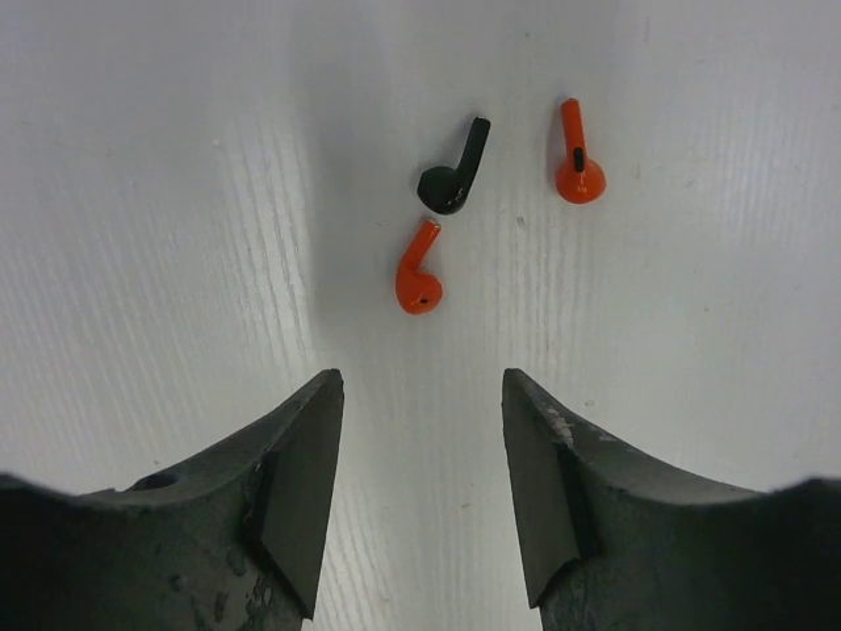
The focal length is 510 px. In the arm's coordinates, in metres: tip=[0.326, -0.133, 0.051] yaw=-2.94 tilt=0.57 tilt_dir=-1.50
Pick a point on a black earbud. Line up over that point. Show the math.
Black earbud: pixel (444, 184)
Where the gripper would land: (412, 332)
Gap right in the picture ≈ 0.011 m
Gap up in the picture ≈ 0.053 m
Picture right, in the arm's axes = (cos(yaw), sin(yaw)) = (cos(-2.94), sin(-2.94)) = (-0.980, -0.200)
Picture up, in the arm's axes = (-sin(yaw), cos(yaw)) = (0.200, -0.980)
Move = gap right × picture right + gap up × picture up = 0.011 × (-0.980, -0.200) + 0.053 × (0.200, -0.980) = (0.000, -0.054) m
New position = tip + move = (0.326, -0.133) + (0.000, -0.054) = (0.326, -0.187) m
Distance to move = √(0.000² + (-0.054)²) = 0.054 m
Lined up already (within 0.02 m)? 0.054 ≥ 0.02, so no
